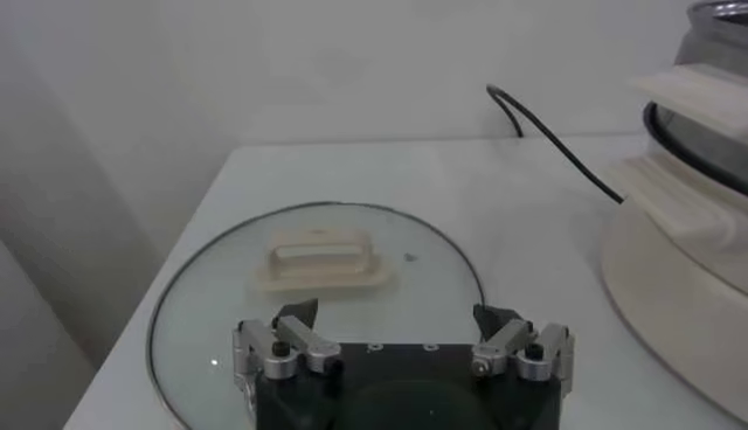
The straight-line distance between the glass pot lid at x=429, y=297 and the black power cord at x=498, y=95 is 337 mm.
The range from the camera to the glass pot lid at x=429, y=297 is 323 mm.
